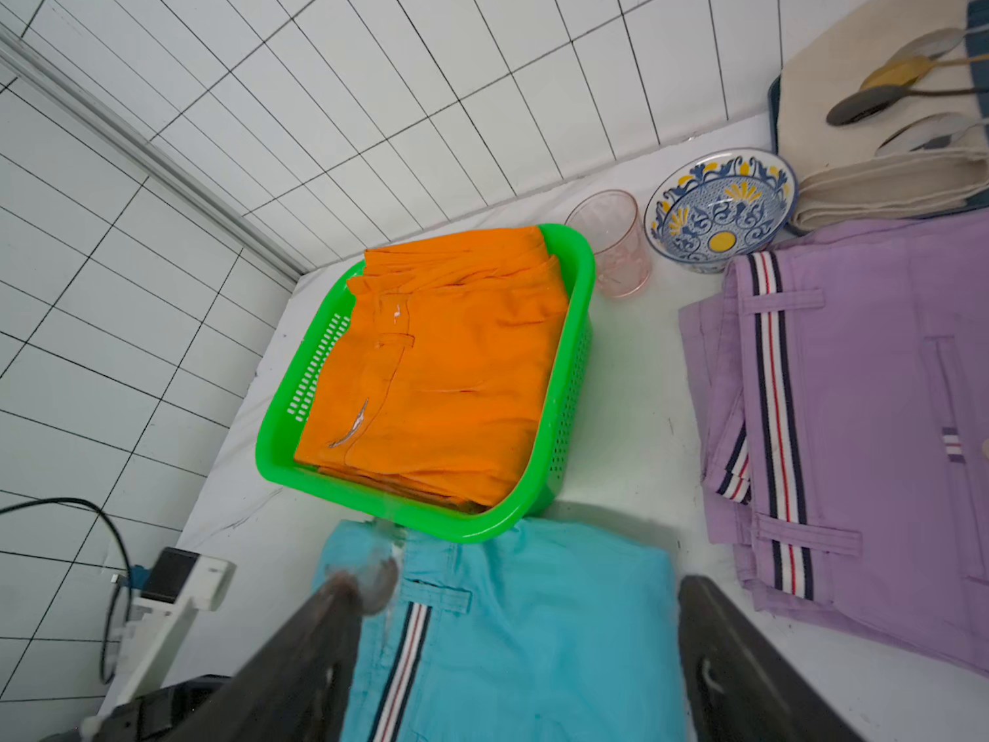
I need the approach-axis distance from the fingertips to the patterned bowl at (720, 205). A rough figure will do.
Answer:
38 centimetres.
Calculate the gripper-frame translation, excluding approach, that aligns the gripper with the patterned bowl. A rough figure will do.
Answer:
19 centimetres to the right, then 1 centimetre up.
From the jaws, how far left or right is the green basket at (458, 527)? A rough figure will do.
Answer:
5 centimetres to the left.
Please estimate how far the green basket lies ahead of the gripper tips along its pointing axis. A rough figure will do.
Answer:
16 centimetres.
